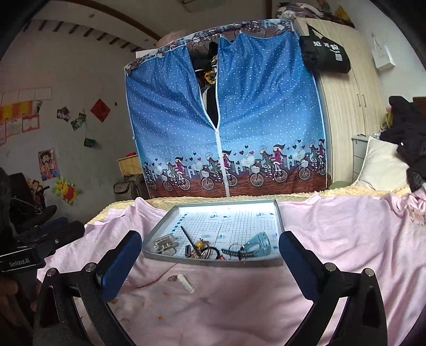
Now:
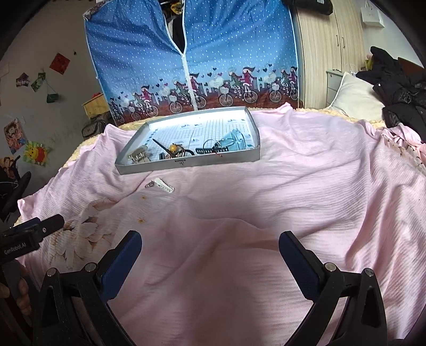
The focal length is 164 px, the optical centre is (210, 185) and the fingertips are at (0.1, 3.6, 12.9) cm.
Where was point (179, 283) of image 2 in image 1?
out of view
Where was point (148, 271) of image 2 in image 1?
out of view
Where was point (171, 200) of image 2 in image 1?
[191, 300]
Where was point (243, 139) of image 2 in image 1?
[269, 244]
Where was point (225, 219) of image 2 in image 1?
[238, 333]
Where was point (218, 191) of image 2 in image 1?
[238, 299]
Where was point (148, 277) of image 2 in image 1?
out of view
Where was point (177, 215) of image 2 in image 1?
[194, 320]
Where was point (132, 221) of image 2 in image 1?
[151, 316]
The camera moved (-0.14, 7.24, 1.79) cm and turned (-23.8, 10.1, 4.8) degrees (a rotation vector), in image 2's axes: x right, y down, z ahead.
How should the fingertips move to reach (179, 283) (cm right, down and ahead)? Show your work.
Same point in image 1: out of view, so can't triangulate
Estimated depth ≈ 15.2 cm
Right of the camera ≈ -3.3 cm
Down from the camera ≈ 10.5 cm
From the fingertips = (right, down, depth) - fingertips = (-3.3, 10.5, 15.2) - (0.1, 3.6, 12.9) = (-3.4, 6.9, 2.3) cm
Between the fingers? no
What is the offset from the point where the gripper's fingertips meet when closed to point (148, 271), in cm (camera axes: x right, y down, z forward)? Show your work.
Same point in image 1: out of view, so can't triangulate
Estimated depth ≈ 16.2 cm
Right of the camera ≈ -7.2 cm
Down from the camera ≈ 10.0 cm
From the fingertips = (right, down, depth) - fingertips = (-7.2, 10.0, 16.2) - (0.1, 3.6, 12.9) = (-7.3, 6.4, 3.3) cm
Between the fingers? no
